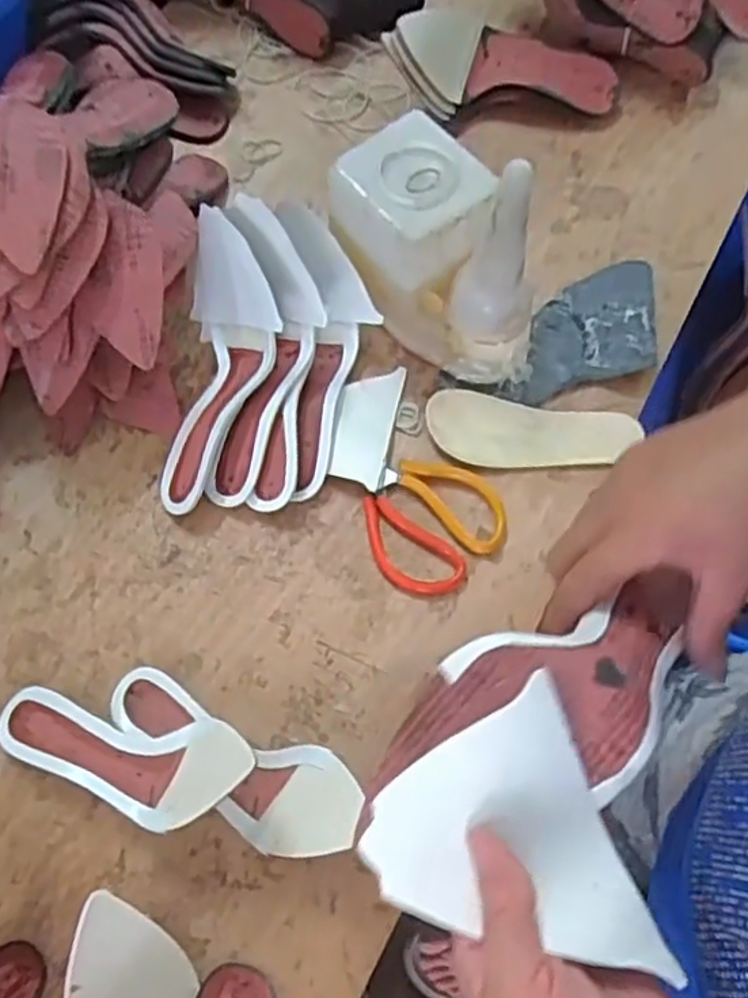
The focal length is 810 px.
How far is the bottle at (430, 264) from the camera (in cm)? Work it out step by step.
Opposite edges: (430, 116), (431, 364)
Real size: about 20.8 cm
Size in pixels = sqrt((431 - 430)^2 + (364 - 116)^2) = 248 px
Distance = focal length * real size / size in pixels = 810 * 20.8 / 248 = 67.9 cm
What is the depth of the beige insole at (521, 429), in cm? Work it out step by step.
Opposite edges: (424, 411), (637, 443)
Real size: about 18.5 cm
Size in pixels = sqrt((637 - 424)^2 + (443 - 411)^2) = 215 px
Distance = focal length * real size / size in pixels = 810 * 18.5 / 215 = 69.7 cm
